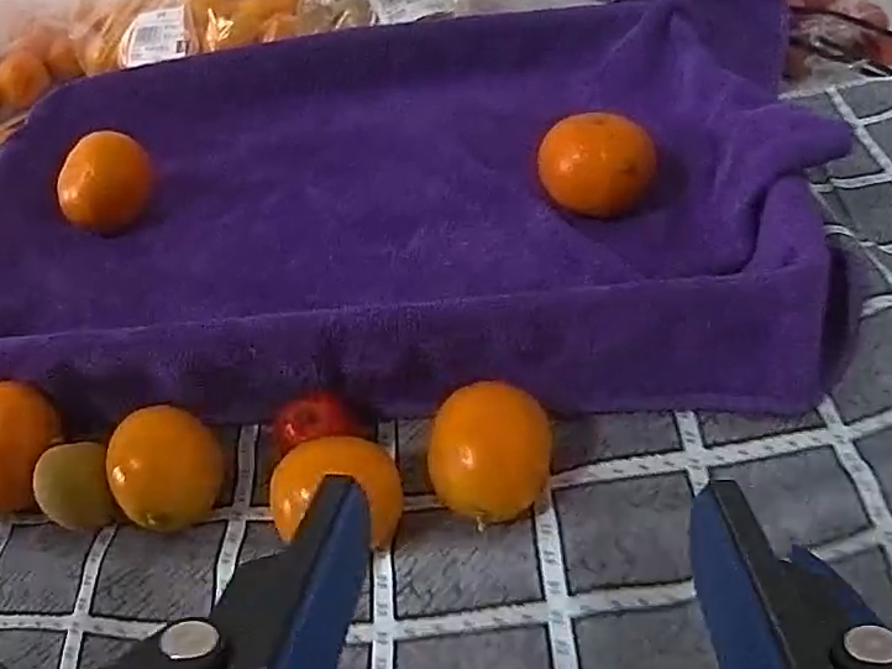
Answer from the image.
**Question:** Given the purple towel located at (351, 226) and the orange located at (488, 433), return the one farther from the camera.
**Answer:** the purple towel

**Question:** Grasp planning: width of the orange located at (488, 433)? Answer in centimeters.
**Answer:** 2.9 cm

